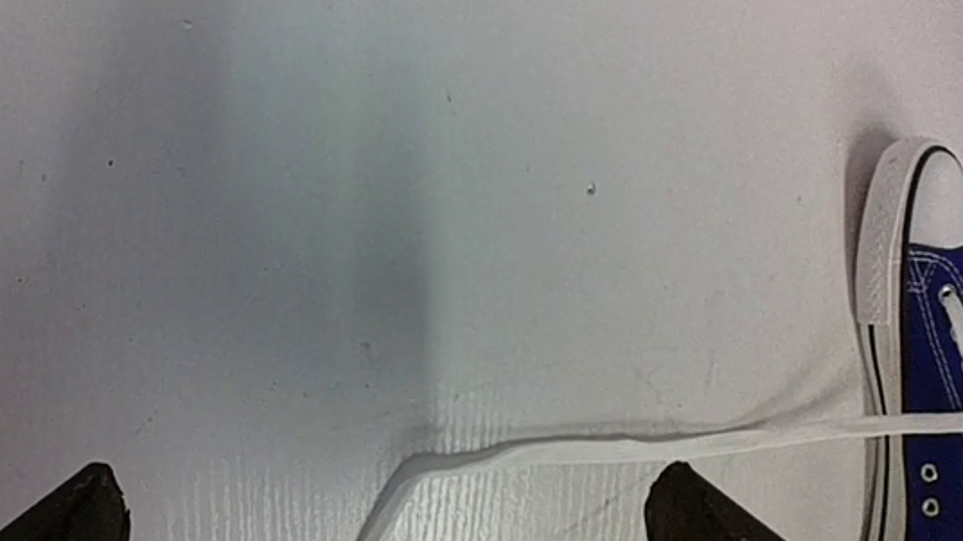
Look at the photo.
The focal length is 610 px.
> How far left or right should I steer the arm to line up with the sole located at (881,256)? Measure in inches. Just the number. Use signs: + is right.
9
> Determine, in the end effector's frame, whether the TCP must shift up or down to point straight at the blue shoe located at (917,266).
down
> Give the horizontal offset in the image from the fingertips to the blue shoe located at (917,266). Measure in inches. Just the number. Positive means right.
9
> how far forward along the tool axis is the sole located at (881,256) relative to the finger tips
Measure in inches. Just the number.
5
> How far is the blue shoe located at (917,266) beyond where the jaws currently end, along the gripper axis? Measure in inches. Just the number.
4
